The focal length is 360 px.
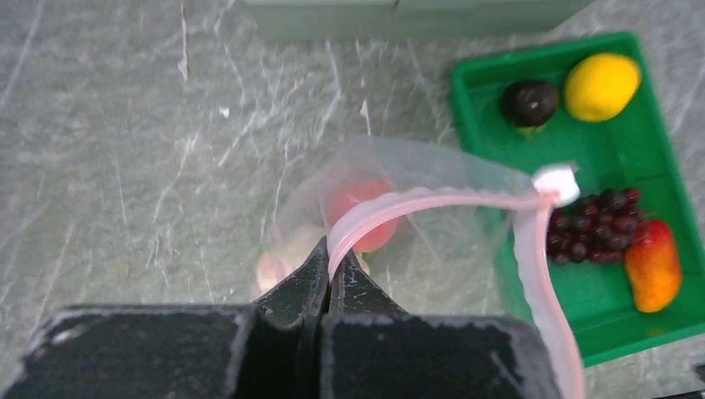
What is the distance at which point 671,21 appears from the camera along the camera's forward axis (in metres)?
0.518

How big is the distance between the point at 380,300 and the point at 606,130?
0.547 metres

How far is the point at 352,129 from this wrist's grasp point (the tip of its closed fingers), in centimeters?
33.6

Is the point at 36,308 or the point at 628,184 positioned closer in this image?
the point at 36,308

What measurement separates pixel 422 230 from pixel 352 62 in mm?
239

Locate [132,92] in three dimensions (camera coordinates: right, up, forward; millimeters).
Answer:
(-276, 138, 448)

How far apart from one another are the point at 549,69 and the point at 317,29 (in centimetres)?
30.8

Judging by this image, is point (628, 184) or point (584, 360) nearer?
point (584, 360)

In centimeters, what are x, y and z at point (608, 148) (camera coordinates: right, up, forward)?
(35.2, 7.3, 48.7)

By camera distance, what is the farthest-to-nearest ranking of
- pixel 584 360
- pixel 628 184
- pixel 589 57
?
1. pixel 628 184
2. pixel 589 57
3. pixel 584 360

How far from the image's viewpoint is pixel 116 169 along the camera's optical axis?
17.24 inches

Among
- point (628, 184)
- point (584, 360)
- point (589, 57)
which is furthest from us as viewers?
point (628, 184)

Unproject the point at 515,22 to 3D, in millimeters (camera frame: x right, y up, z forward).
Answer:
(205, 225, 445)

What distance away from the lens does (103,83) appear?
1.466 feet

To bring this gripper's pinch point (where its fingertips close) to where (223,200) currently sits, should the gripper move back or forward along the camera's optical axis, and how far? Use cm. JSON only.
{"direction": "forward", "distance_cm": 29.5}

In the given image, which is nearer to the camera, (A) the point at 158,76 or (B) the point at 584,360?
(B) the point at 584,360

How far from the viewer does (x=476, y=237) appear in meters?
0.464

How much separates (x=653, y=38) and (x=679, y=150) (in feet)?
0.543

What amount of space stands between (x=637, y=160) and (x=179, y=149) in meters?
0.590

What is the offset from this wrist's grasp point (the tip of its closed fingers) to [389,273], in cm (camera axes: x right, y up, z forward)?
(5.4, -7.2, 30.2)

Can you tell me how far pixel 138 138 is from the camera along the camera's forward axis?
0.444 m

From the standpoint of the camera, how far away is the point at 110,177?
1.432 feet

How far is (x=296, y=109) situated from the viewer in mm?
463

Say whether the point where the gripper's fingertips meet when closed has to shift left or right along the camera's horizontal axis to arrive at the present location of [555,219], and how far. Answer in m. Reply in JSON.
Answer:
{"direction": "right", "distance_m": 0.247}

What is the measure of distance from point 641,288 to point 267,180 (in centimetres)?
48.5

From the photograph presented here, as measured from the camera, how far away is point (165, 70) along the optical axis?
0.454m

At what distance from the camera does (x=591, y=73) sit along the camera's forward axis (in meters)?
0.430
